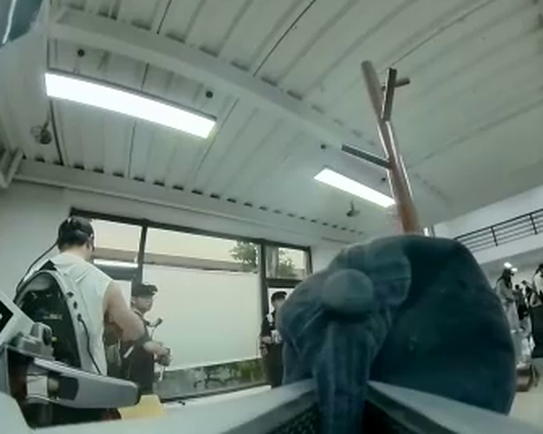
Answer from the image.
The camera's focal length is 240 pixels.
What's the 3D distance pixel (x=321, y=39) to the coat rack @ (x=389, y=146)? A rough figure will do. About 1.5m.
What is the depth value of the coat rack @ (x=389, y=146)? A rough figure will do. About 0.4m.
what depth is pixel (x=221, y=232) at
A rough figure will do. About 3.6m.
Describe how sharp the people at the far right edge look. They look blurry and lack fine detail.
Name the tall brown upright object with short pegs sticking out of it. It looks like a wooden coat rack.
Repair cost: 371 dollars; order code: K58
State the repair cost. The repair cost is 371 dollars.
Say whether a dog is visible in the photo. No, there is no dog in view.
